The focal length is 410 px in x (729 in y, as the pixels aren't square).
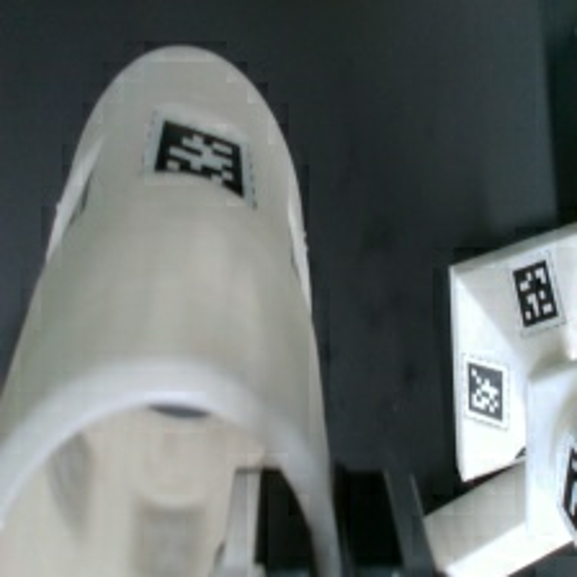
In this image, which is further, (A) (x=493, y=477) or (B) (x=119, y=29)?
(A) (x=493, y=477)

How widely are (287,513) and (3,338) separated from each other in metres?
0.261

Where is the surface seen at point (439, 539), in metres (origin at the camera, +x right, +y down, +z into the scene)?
(0.100, 0.098, 0.278)

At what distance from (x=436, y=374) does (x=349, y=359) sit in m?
0.061

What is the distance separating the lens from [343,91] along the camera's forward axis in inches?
9.30

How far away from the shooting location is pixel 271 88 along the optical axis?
9.24 inches

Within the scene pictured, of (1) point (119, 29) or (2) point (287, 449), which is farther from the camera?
(1) point (119, 29)

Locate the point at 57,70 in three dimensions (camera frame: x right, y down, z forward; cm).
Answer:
(-13.1, -6.7, 22.8)

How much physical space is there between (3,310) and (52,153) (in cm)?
6.9

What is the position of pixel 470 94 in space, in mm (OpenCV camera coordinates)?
(104, -62, 239)

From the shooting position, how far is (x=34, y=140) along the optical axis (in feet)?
0.773

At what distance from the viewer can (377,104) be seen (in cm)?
23.8

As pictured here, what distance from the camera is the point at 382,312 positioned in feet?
0.871

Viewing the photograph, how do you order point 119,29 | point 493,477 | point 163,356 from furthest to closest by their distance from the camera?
point 493,477 > point 119,29 > point 163,356

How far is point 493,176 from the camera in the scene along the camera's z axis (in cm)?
25.0

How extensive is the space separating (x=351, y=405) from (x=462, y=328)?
0.077 m

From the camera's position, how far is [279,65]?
232 millimetres

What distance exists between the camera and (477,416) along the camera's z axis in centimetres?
27.0

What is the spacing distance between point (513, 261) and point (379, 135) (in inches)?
3.72

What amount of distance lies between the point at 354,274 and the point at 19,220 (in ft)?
0.671

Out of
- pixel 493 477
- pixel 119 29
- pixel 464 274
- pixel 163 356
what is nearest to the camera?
pixel 163 356

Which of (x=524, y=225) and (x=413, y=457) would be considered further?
(x=413, y=457)

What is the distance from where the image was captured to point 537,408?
0.690 feet
